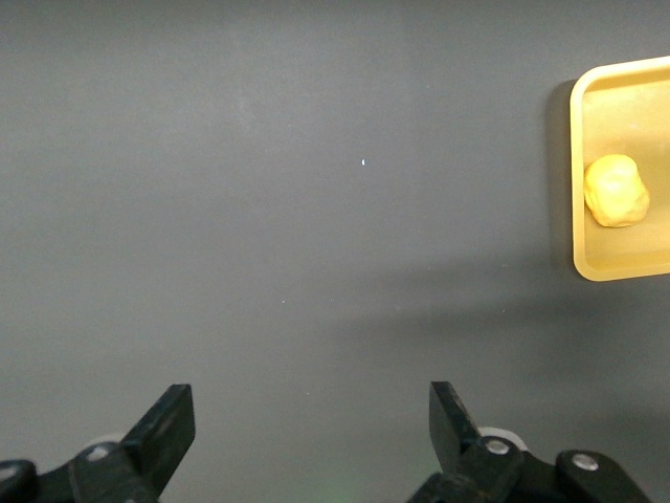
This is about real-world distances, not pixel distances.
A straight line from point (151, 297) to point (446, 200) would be 43.2 centimetres long.
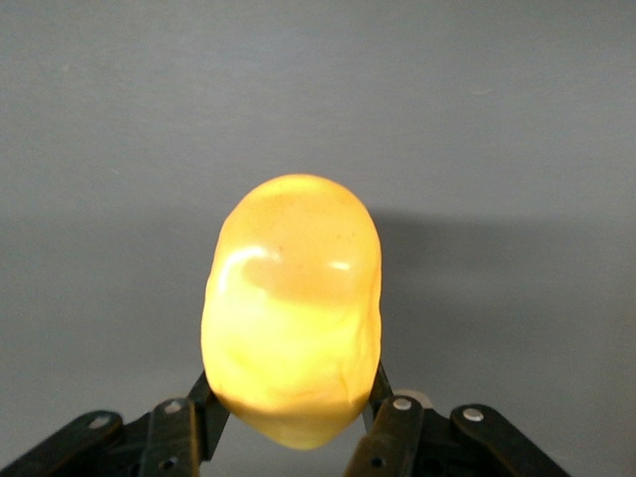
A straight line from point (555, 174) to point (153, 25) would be 24.8 centimetres long.
